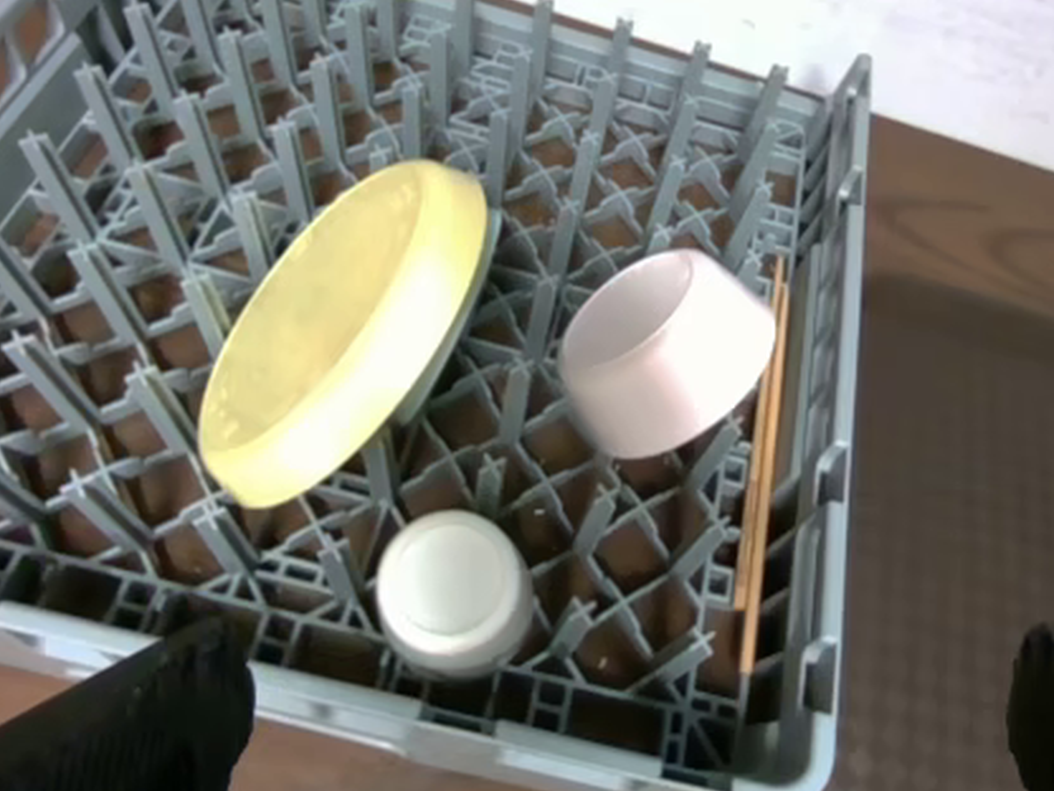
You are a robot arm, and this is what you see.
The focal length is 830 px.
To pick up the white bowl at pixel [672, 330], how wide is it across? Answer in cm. 10 cm
